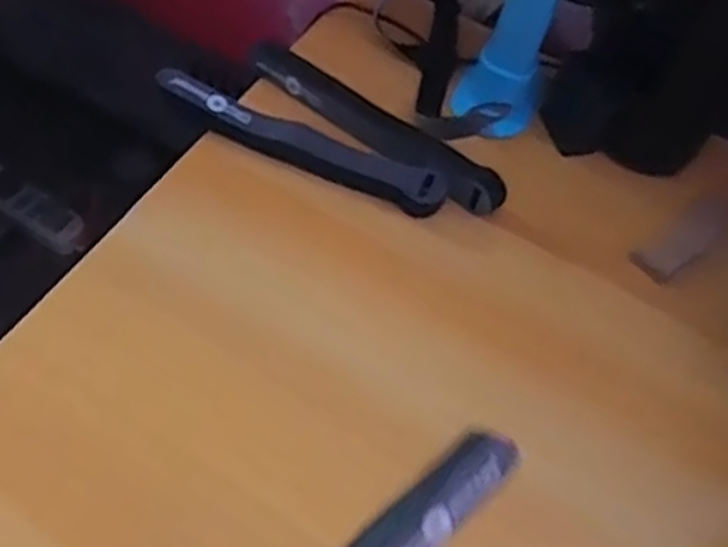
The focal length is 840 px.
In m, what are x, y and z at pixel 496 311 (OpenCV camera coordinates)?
(0.084, 0.025, 0.550)

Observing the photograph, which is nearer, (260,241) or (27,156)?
(260,241)

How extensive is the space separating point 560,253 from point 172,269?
25.3cm

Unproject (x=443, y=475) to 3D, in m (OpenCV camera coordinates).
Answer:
(0.030, 0.077, 0.320)

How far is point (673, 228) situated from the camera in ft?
1.953

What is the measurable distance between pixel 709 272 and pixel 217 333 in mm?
322

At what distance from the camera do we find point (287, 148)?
1.840 feet

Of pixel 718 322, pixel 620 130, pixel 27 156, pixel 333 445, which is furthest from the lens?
pixel 27 156

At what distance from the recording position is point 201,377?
476mm

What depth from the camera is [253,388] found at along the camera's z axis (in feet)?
1.588

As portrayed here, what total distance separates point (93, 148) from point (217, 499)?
78.2cm

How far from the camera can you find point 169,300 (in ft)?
1.587

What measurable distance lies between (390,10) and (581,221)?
22.1 centimetres

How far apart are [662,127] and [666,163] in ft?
0.112

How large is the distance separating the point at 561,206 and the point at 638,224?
5.3 cm

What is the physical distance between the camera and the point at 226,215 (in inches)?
20.35

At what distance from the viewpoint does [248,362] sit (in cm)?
48.9

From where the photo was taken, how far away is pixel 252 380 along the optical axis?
19.13 inches

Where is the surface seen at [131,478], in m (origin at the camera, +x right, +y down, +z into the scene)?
(-0.127, 0.112, 0.445)

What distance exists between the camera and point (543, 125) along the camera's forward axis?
0.627 meters

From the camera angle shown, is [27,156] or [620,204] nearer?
[620,204]

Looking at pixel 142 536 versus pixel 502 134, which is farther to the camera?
pixel 502 134

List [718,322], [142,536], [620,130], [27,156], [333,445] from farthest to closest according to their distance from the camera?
[27,156] → [620,130] → [718,322] → [333,445] → [142,536]
